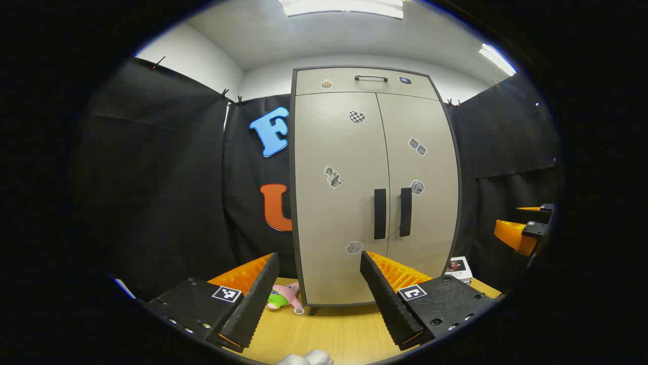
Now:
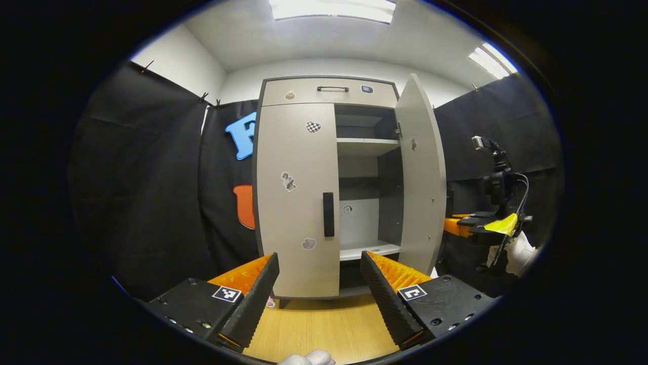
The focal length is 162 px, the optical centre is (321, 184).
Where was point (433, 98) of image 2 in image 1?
[455, 93]
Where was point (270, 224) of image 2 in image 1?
[311, 226]
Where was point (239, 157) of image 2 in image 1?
[265, 154]
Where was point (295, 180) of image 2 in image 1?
[340, 175]
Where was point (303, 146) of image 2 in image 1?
[348, 137]
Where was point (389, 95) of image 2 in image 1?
[427, 87]
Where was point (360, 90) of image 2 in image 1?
[398, 81]
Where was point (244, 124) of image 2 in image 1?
[270, 120]
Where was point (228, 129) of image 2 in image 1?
[252, 125]
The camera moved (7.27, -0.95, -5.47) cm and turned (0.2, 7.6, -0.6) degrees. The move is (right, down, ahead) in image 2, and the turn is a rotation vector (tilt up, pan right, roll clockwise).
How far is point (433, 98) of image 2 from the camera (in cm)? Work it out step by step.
In image 1: (455, 93)
Lens distortion: too large to triangulate
Depth by eye ≈ 117.7 cm
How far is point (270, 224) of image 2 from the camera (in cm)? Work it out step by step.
In image 1: (311, 226)
Lens distortion: too large to triangulate
Depth by eye ≈ 46.2 cm
